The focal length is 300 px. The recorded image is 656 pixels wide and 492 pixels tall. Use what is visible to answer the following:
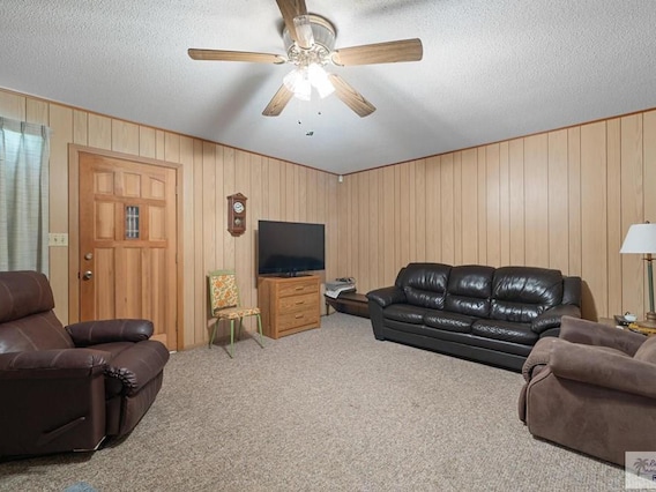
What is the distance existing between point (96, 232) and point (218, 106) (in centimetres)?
175

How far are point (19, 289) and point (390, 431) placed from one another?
260 centimetres

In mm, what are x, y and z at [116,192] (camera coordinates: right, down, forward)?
(-2176, -554, 3199)

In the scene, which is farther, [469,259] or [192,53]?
[469,259]

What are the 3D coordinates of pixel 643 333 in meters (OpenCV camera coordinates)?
(2.45, 0.68, 2.20)

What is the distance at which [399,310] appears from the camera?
3.65 meters

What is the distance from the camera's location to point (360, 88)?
2.48 m

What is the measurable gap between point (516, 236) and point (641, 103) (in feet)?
5.41

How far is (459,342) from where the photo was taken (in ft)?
10.2

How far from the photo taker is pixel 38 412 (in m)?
1.68

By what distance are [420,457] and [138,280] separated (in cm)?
318

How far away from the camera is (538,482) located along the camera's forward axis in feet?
4.82

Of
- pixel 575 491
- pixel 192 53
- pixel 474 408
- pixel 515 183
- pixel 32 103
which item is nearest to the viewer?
pixel 575 491

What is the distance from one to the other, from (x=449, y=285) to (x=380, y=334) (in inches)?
42.6

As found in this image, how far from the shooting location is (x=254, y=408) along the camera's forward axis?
225cm

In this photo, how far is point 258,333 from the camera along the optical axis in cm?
420

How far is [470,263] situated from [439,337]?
1297 millimetres

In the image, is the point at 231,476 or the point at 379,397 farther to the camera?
the point at 379,397

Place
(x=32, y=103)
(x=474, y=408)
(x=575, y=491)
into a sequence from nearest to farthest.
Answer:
(x=575, y=491), (x=474, y=408), (x=32, y=103)

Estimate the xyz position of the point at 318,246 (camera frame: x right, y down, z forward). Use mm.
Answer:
(-144, 9, 4865)

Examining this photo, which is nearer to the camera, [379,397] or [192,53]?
[192,53]

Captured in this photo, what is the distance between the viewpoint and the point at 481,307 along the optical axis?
3.39 meters

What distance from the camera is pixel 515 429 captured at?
1904mm
